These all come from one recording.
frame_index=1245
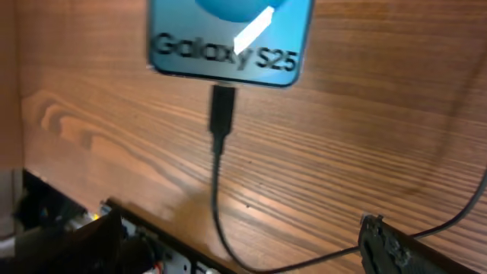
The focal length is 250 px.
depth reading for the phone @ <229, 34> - 102 millimetres
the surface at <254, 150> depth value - 318 millimetres
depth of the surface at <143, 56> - 398 millimetres
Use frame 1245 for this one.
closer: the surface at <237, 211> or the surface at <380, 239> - the surface at <380, 239>
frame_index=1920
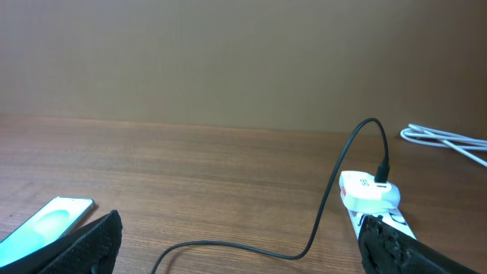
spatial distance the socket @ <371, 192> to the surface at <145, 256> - 300 millimetres
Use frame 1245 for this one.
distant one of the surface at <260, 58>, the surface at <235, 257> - the surface at <235, 257>
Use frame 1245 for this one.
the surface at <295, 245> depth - 304 millimetres
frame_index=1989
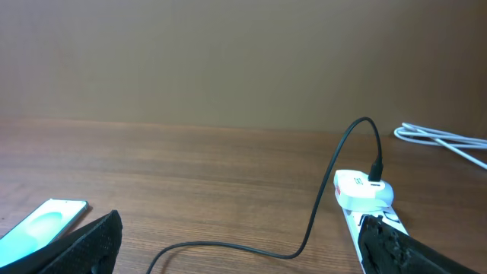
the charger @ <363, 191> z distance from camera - 329 millimetres
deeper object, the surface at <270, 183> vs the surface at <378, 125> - the surface at <378, 125>
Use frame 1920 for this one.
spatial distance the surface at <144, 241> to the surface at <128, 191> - 118 millimetres
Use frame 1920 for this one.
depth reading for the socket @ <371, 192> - 327 millimetres
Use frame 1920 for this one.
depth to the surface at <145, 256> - 296 millimetres
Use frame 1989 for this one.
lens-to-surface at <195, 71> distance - 599 millimetres
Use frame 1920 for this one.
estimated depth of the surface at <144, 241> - 317 millimetres
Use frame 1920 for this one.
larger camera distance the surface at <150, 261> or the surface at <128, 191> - the surface at <128, 191>
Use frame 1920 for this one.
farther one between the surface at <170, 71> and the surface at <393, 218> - the surface at <170, 71>
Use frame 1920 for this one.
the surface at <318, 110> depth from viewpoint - 611 millimetres
